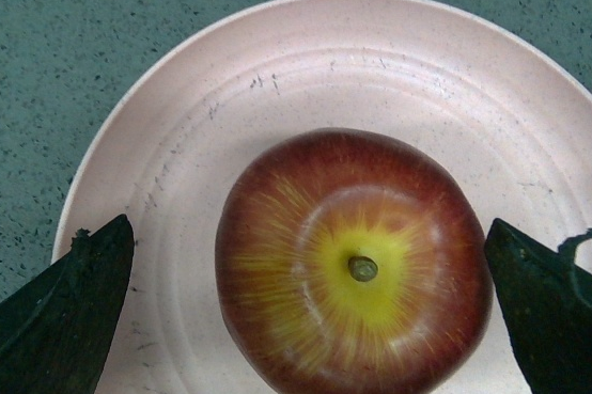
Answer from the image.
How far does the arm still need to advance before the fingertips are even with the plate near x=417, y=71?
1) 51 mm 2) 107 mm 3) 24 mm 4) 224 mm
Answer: 2)
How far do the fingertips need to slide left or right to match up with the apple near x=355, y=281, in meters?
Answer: 0.011 m right
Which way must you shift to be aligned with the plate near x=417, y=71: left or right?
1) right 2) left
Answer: 1)
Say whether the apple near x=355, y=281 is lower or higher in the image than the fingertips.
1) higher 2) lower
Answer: 2)
